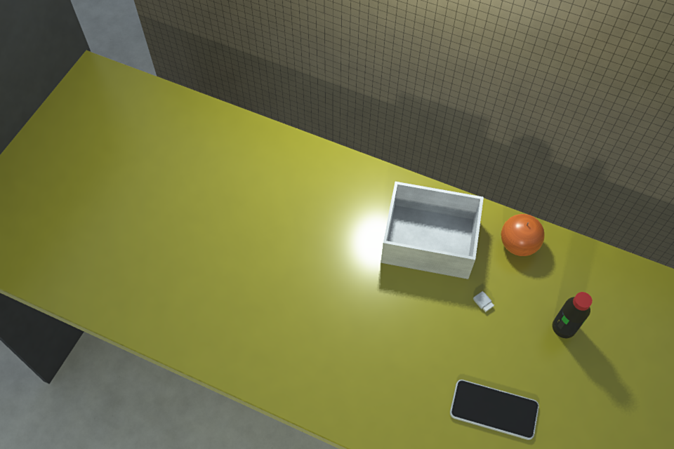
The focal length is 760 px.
The estimated depth of the plug at (483, 302) from the camera is 4.7 feet.
From the viewpoint of this photo, the bin at (432, 230) is 5.0 feet away.
The depth of the phone at (494, 409) is 4.4 feet.
In the real scene, the phone at (494, 409) and the plug at (483, 302) are separated by 0.7 feet, point to point.
The segment joining the bottle at (572, 315) and the bin at (432, 230) has a length of 1.1 feet.
As for pixel (531, 208) and pixel (554, 319), the farther away is pixel (531, 208).
Of pixel (489, 410) and pixel (192, 106), the one with the larger depth is pixel (192, 106).
For pixel (572, 222) versus pixel (442, 205), closer to the camera is pixel (442, 205).
